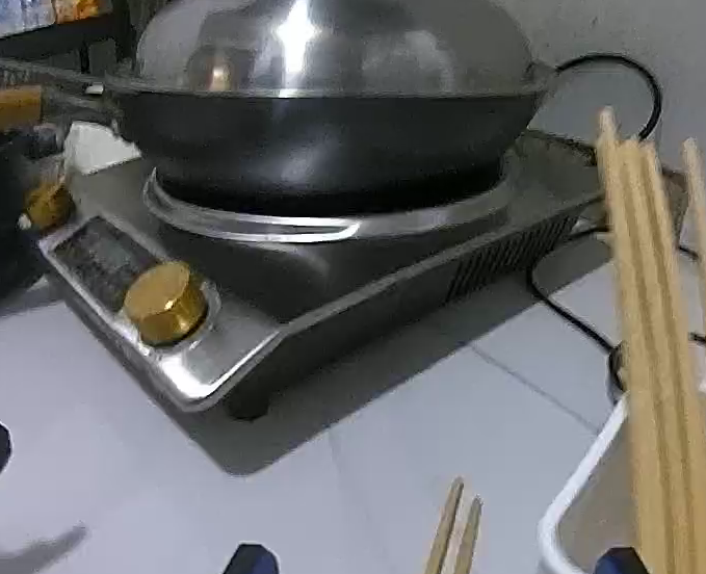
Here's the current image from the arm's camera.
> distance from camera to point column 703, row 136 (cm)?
Somewhere near 50.9 cm.
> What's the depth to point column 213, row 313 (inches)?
Point column 213, row 313 sits about 12.5 in away.
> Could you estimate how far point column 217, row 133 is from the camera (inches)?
The depth is 13.6 in.
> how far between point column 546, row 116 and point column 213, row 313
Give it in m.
About 0.450 m.
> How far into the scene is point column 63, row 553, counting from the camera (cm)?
Maybe 27.4 cm.
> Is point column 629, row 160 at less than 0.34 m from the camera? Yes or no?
yes
